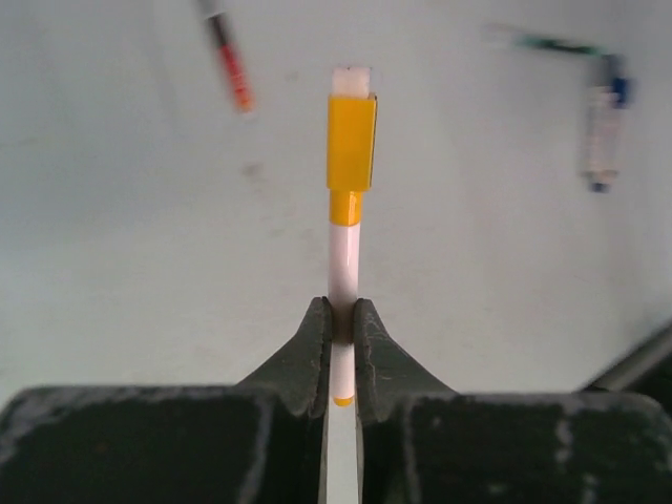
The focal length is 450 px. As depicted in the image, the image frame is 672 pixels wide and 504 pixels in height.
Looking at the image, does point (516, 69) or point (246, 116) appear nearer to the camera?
point (246, 116)

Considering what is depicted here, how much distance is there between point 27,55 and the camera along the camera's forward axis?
0.772 ft

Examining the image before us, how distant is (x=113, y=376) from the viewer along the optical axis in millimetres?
248

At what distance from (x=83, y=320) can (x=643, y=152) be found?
1.768ft

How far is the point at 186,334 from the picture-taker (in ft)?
0.870

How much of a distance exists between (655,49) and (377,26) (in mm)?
369

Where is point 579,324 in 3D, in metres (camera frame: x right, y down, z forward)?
(0.231, 0.069, 0.417)

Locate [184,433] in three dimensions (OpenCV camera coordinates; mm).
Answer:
(-11, 13, 33)

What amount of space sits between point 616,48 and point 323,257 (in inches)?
15.80

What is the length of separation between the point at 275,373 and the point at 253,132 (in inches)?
8.90

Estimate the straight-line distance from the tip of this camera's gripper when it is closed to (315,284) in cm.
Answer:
15.3

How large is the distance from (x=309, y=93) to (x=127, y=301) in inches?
6.80

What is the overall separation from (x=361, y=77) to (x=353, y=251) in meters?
0.048

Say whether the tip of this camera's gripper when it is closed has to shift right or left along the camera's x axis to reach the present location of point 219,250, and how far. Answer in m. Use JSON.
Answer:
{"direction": "left", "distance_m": 0.073}

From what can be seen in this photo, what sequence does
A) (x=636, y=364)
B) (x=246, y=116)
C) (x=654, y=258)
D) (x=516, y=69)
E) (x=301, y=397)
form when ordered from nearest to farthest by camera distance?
(x=301, y=397) → (x=246, y=116) → (x=516, y=69) → (x=636, y=364) → (x=654, y=258)

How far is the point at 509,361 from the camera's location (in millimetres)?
377

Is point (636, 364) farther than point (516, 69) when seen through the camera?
Yes

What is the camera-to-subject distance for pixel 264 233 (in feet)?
0.941

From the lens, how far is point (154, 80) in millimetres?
262

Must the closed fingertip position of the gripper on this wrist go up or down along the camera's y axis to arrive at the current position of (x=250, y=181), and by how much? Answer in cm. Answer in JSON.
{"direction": "up", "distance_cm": 6.2}

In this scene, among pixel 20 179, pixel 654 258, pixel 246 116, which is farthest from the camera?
pixel 654 258

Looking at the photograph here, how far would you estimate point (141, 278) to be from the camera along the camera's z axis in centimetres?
25.5

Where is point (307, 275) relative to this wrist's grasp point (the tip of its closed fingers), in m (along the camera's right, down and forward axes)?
(-0.022, -0.002, 0.150)

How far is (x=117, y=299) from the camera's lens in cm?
25.0

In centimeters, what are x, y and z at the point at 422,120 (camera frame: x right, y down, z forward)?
(6.7, -10.1, 34.4)

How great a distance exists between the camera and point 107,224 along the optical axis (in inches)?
9.80

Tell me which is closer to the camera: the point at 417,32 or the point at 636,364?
the point at 417,32
